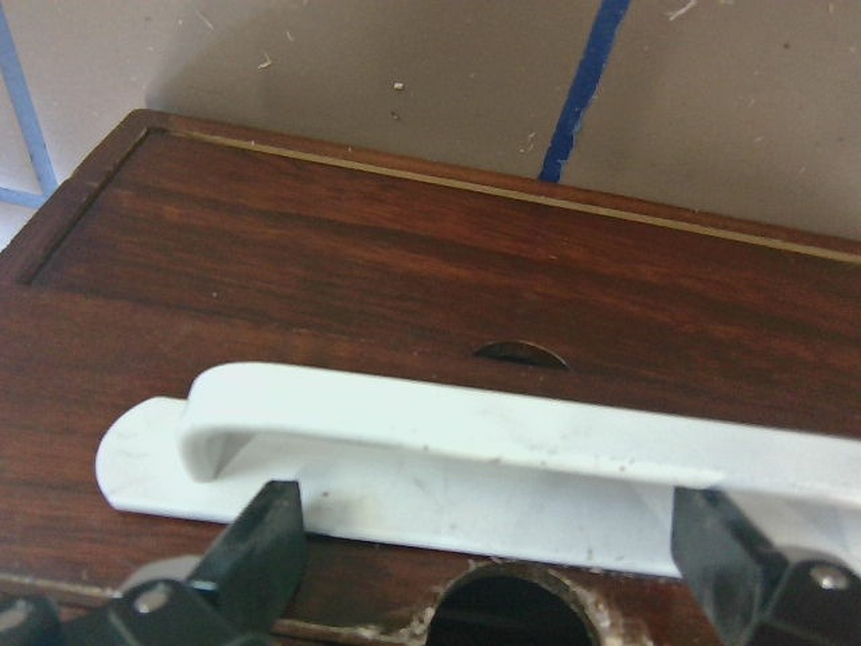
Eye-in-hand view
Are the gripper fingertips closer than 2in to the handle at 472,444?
Yes
